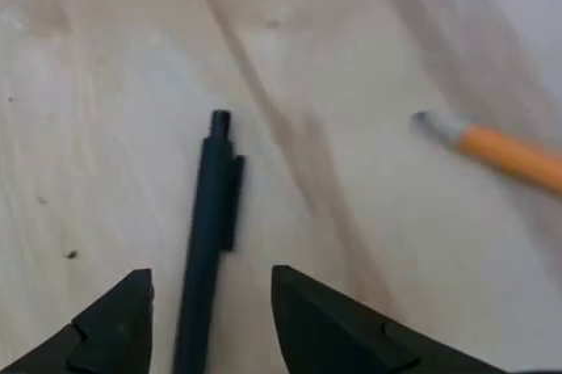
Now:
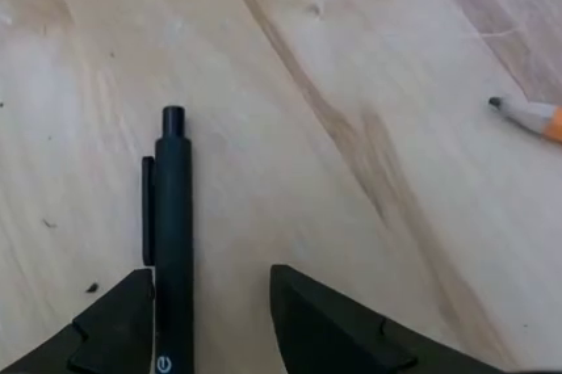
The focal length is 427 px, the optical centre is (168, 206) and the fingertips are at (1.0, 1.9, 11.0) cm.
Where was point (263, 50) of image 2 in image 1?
[226, 60]
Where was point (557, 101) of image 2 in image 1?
[476, 117]
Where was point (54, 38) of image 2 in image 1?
[55, 44]
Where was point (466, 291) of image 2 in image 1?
[376, 276]
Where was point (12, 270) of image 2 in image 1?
[12, 238]
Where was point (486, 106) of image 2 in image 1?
[412, 119]
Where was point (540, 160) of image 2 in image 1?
[454, 169]
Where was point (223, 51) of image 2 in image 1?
[193, 60]
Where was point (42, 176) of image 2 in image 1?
[39, 160]
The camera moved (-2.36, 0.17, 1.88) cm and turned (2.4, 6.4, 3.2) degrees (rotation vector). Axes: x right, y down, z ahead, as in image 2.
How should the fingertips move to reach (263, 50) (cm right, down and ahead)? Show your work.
In image 1: (226, 60)
Lens distortion: small
Corrected for the turn = (226, 60) rotated by (-2.4, -6.4, -3.2) degrees = (170, 79)
Parallax in x = 170 - 263 = -93 px
Pixels from centre = 170 - 168 = 2 px
Depth = (focal length × move right - pixels from centre × move ahead) / parallax = (427 × (-2.36) - 2 × 1.88) / (-93) = (-1007.72 - 3.76) / (-93) = -1011.48 / (-93) = 10.9 cm
Right of the camera = (x - centre x) × depth / focal length = (263 - 168) × 10.9 / 427 = 2.4 cm
Down from the camera = (y - centre y) × depth / focal length = (50 - 206) × 10.9 / 427 = -4.0 cm
Offset = (right, down, depth) - fingertips = (2.4, -4.0, 10.9) - (1.0, 1.9, 11.0) = (1.4, -5.9, -0.1) cm
Between the fingers? no
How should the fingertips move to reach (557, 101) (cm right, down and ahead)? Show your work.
In image 1: (476, 117)
Lens distortion: small
Corrected for the turn = (476, 117) rotated by (-2.4, -6.4, -3.2) degrees = (402, 126)
Parallax in x = 402 - 557 = -155 px
Pixels from centre = 402 - 168 = 234 px
Depth = (focal length × move right - pixels from centre × move ahead) / parallax = (427 × (-2.36) - 234 × 1.88) / (-155) = (-1007.72 - 439.92) / (-155) = -1447.64 / (-155) = 9.3 cm
Right of the camera = (x - centre x) × depth / focal length = (557 - 168) × 9.3 / 427 = 8.5 cm
Down from the camera = (y - centre y) × depth / focal length = (101 - 206) × 9.3 / 427 = -2.3 cm
Offset = (right, down, depth) - fingertips = (8.5, -2.3, 9.3) - (1.0, 1.9, 11.0) = (7.5, -4.2, -1.7) cm
Between the fingers? no
